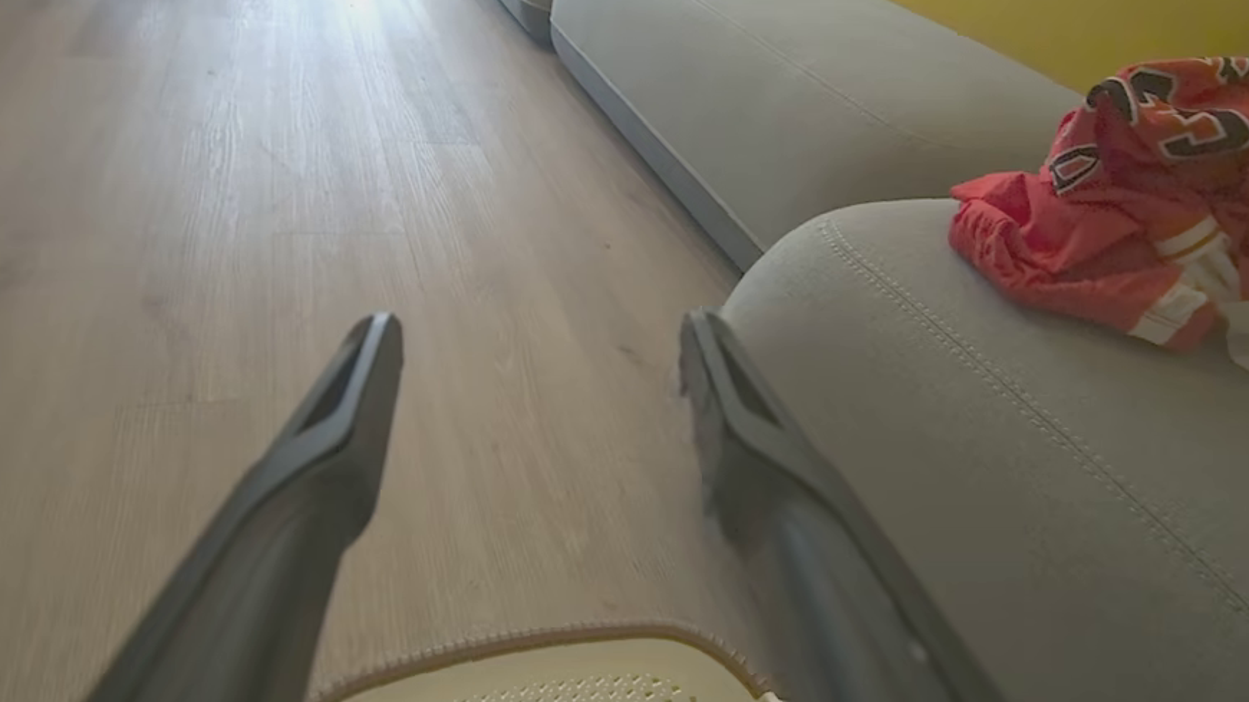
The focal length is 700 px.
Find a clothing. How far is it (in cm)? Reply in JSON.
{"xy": [1182, 187], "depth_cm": 40.4}
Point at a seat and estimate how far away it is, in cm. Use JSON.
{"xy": [1081, 503], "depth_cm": 36.2}
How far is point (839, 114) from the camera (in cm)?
87.2
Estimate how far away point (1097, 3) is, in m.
1.131
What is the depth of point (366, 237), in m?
1.026
